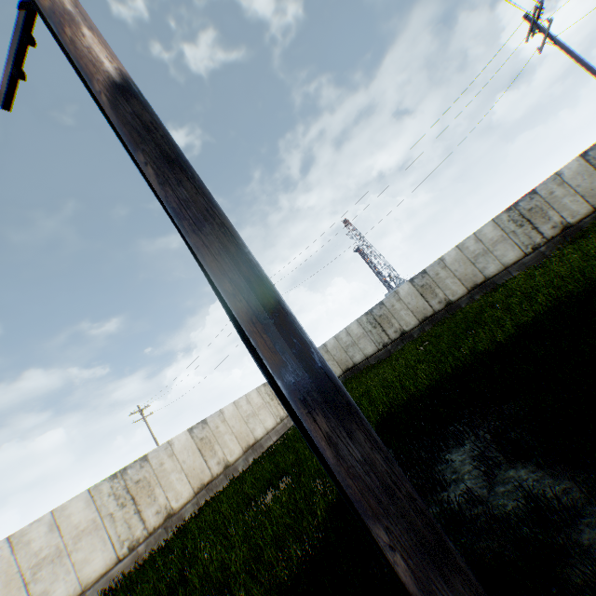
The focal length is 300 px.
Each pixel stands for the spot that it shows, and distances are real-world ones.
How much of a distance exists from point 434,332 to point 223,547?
14.3 metres

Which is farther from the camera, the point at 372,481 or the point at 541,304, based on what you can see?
the point at 541,304

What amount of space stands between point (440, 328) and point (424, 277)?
13.8 ft

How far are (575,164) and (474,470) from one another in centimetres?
1984

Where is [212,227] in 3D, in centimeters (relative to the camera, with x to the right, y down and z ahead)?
(-36, -30, 127)

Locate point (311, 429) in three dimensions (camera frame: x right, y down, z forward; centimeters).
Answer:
(5, 49, 110)

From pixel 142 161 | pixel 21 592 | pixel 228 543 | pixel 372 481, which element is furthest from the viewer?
pixel 21 592

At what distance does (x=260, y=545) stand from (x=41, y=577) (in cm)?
980

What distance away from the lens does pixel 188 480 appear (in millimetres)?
14695

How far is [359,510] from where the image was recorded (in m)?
1.05

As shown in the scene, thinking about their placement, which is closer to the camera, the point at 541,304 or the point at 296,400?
the point at 296,400

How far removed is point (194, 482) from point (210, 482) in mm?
927

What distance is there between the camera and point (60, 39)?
1.66 metres

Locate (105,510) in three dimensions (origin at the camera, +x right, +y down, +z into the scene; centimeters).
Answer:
(-770, 852, 1193)

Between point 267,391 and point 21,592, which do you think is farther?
point 267,391

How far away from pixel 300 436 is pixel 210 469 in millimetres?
5196

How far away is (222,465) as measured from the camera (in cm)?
1634

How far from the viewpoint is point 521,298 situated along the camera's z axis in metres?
11.0

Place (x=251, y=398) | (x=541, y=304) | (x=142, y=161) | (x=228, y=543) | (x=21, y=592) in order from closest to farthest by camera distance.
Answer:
1. (x=142, y=161)
2. (x=228, y=543)
3. (x=541, y=304)
4. (x=21, y=592)
5. (x=251, y=398)

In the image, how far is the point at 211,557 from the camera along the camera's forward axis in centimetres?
677

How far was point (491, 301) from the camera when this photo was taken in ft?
47.4

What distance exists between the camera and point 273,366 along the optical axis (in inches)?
45.3

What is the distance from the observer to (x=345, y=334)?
2386 cm
